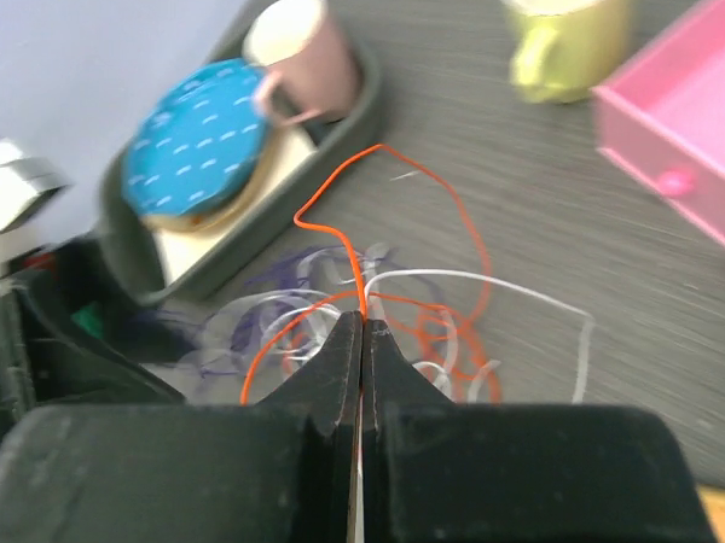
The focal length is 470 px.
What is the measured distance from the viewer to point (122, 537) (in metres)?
0.030

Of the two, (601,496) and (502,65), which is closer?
(601,496)

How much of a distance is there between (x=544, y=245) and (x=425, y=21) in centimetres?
30.7

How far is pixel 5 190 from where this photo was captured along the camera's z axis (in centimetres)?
26.9

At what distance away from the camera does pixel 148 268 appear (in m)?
0.534

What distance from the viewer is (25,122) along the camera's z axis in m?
0.635

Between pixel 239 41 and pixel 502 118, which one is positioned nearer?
pixel 502 118

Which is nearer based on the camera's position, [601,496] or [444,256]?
[601,496]

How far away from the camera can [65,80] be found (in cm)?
64.8

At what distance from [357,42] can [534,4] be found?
186 millimetres

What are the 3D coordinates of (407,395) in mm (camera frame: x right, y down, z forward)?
(8, 22, 84)

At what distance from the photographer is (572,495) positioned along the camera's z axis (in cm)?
3.1

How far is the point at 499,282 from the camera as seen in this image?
37.8 cm

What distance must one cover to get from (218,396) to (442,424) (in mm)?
474

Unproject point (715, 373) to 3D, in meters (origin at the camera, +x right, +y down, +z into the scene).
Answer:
(0.225, 0.065, 0.293)

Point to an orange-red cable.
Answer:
[346,241]

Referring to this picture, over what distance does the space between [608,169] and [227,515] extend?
40.8 centimetres

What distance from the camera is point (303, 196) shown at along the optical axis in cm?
47.3
